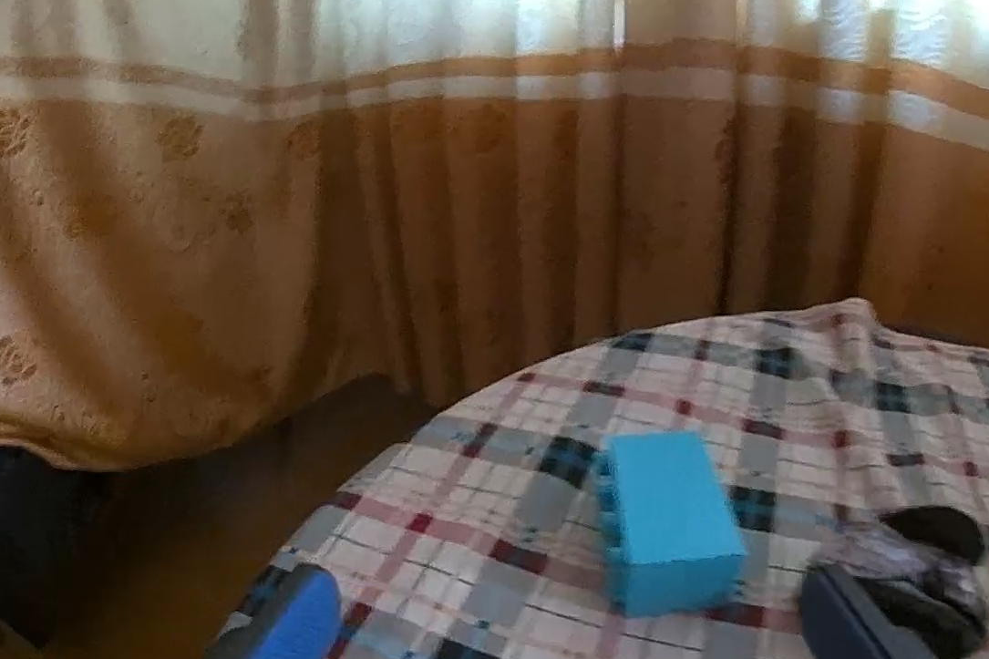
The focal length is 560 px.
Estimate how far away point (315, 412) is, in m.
1.23
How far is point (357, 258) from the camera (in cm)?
106.8
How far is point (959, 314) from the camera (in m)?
0.47
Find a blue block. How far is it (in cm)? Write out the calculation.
Location: (672, 537)
Edge pixels: (601, 529), (732, 515)
Size in pixels = √((732 − 601)² + (529 − 515)²) = 132 px
Real size ≈ 4.5 cm
Distance = focal length × real size / size in pixels = 560 × 4.5 / 132 = 19.1 cm
